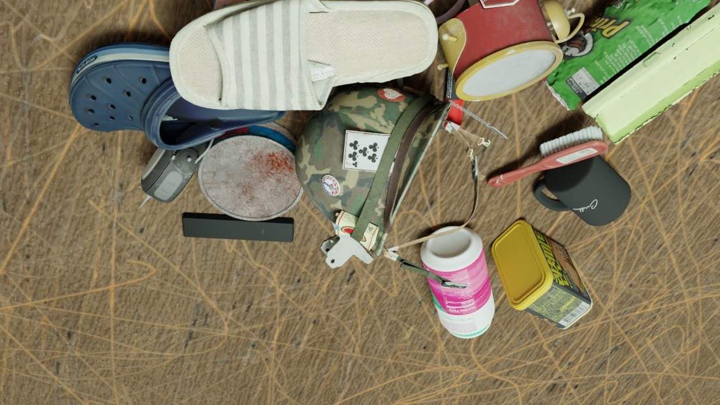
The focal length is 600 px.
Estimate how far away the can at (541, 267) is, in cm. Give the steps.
Edges: (511, 224), (565, 329)
Physical size across the line of sight ≈ 16.9 cm
Apparent size = √((565 - 511)² + (329 - 224)²) = 118 px
Depth = focal length × physical size / apparent size = 600 × 16.9 / 118 = 85.9 cm
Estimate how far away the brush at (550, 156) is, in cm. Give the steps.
Edges: (487, 182), (606, 142)
Physical size across the line of sight ≈ 16.4 cm
Apparent size = √((606 - 487)² + (182 - 142)²) = 126 px
Depth = focal length × physical size / apparent size = 600 × 16.4 / 126 = 78.1 cm
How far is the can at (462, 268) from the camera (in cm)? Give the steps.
Edges: (447, 234), (476, 336)
Physical size across the line of sight ≈ 15.7 cm
Apparent size = √((476 - 447)² + (336 - 234)²) = 106 px
Depth = focal length × physical size / apparent size = 600 × 15.7 / 106 = 88.9 cm
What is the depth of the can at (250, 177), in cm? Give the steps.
Edges: (197, 174), (297, 174)
Physical size across the line of sight ≈ 12.7 cm
Apparent size = 297 - 197 = 100 px
Depth = focal length × physical size / apparent size = 600 × 12.7 / 100 = 76.2 cm
